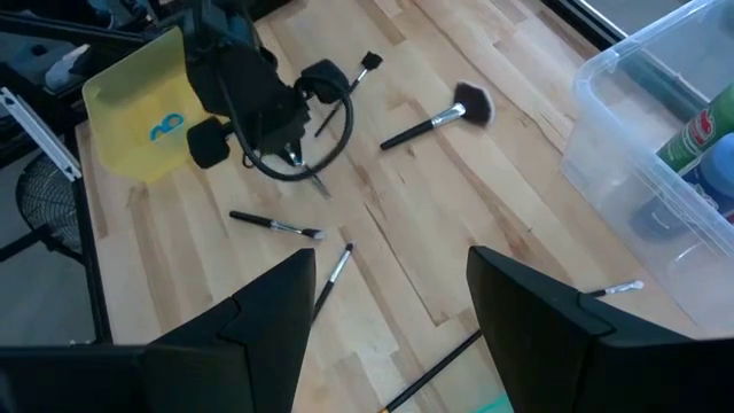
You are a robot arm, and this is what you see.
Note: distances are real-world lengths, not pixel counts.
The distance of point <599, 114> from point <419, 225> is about 21.4 cm.
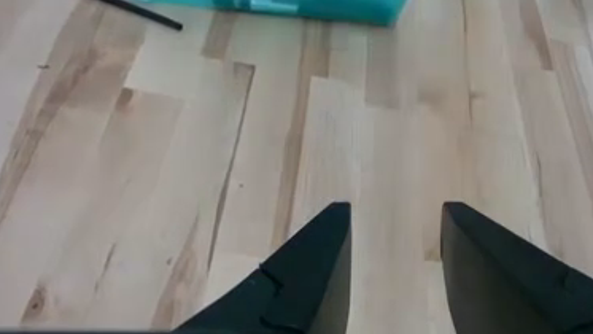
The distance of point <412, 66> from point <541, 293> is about 38.1 cm.
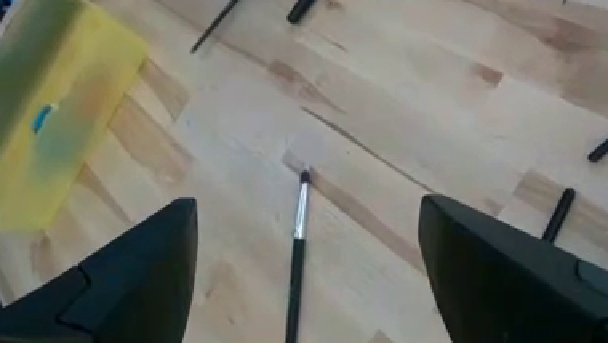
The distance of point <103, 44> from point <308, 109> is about 23.5 cm.
